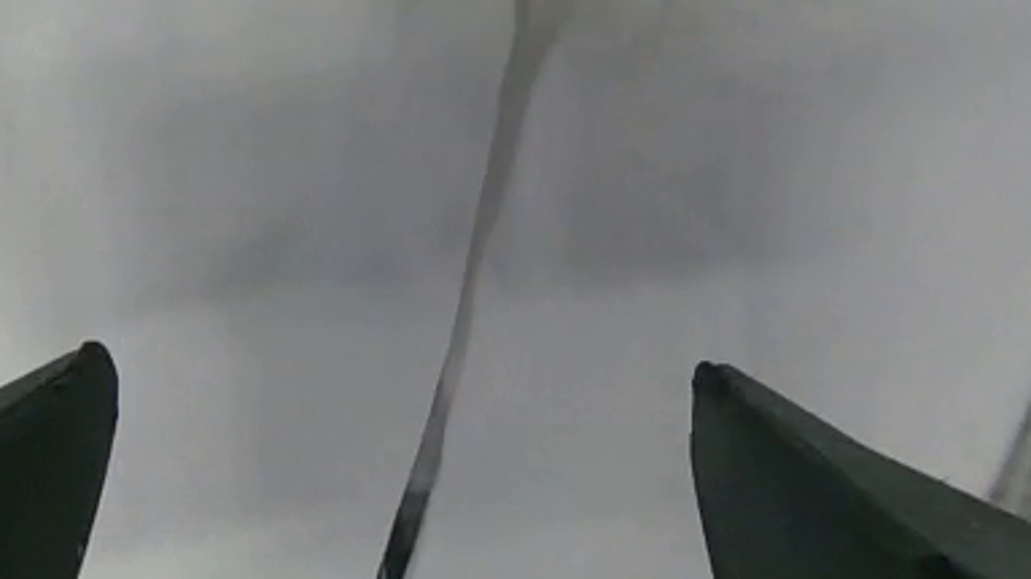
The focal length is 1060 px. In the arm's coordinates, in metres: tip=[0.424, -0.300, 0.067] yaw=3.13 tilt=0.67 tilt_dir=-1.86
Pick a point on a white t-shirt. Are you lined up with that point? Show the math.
White t-shirt: pixel (660, 144)
Going straight down, the gripper lands at: (361, 302)
Gap right in the picture ~ 0.054 m
Gap up in the picture ~ 0.028 m
Picture right, in the arm's axes = (cos(yaw), sin(yaw)) = (cos(3.13), sin(3.13)) = (-1.000, 0.012)
Picture up, in the arm's axes = (-sin(yaw), cos(yaw)) = (-0.012, -1.000)
Move = gap right * picture right + gap up * picture up = 0.054 * (-1.000, 0.012) + 0.028 * (-0.012, -1.000) = (-0.054, -0.027) m
New position = tip + move = (0.424, -0.300) + (-0.054, -0.027) = (0.370, -0.327) m
Length of the move = sqrt((-0.054)**2 + (-0.027)**2) = 0.060 m
Lined up (within 0.02 m)? 0.060 >= 0.02, so no
